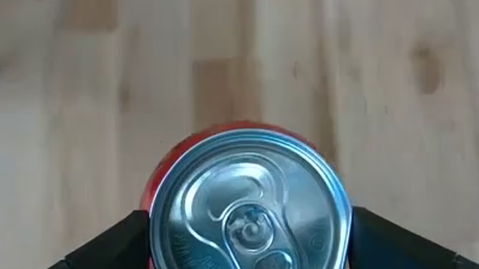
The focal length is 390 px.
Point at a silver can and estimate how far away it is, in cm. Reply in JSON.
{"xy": [247, 203], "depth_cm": 10.2}
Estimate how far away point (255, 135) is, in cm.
10.3
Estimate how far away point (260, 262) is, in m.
0.100
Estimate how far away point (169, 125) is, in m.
0.231
